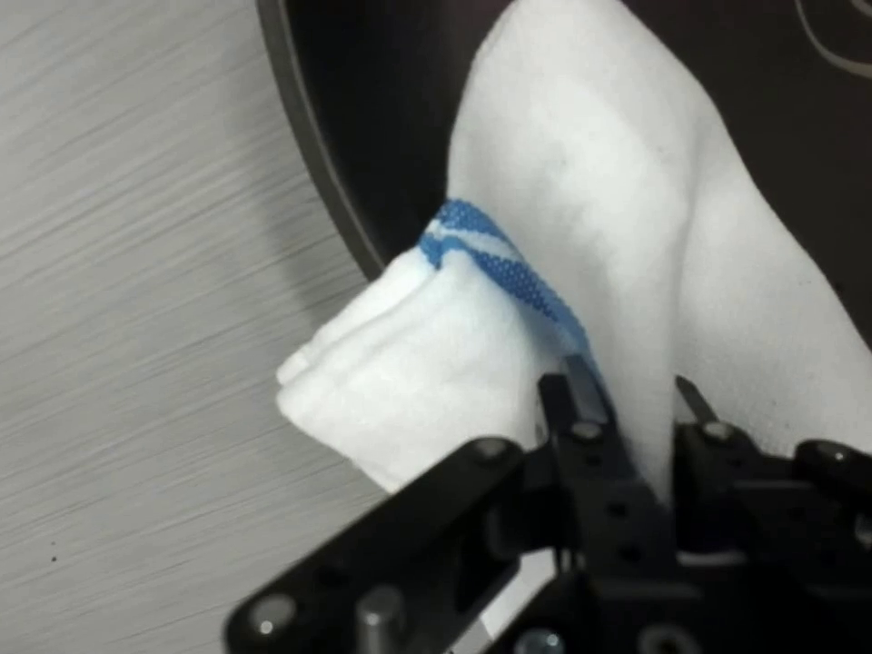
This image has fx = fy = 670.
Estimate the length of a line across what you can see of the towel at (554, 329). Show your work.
Real size ≈ 12.6 cm
Edge pixels: (351, 461), (761, 197)
Size in the image = √((761 - 351)² + (461 - 197)²) = 488 px
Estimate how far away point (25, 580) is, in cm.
29.2
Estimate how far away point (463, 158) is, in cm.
16.4
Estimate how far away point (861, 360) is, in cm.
17.1
